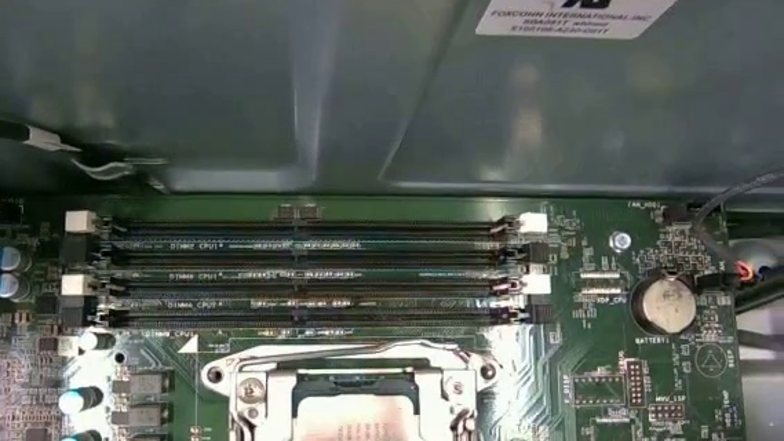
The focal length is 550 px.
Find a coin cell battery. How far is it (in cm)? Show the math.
Position in the image: (660, 305)
Edges: (631, 305), (696, 305)
Span in the image = 696 - 631 = 65 px
Real span ≈ 2.3 cm
Distance = focal length × real span / span in the image = 550 × 2.3 / 65 = 19.5 cm
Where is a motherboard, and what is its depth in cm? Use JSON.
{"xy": [593, 396], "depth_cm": 19.6}
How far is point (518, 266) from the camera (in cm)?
18.8
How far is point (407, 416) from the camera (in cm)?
18.3
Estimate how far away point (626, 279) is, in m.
0.202
